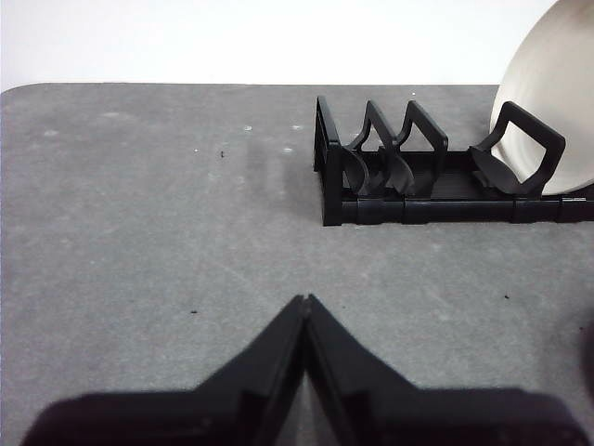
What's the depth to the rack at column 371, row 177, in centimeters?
42.4 cm
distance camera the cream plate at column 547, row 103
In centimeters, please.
42.6 cm
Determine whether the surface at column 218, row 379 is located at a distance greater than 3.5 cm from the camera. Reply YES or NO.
YES
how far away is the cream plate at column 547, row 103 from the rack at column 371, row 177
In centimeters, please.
19.1 cm
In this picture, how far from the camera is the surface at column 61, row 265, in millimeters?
312 mm
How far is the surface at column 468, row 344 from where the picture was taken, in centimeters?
26.6 cm
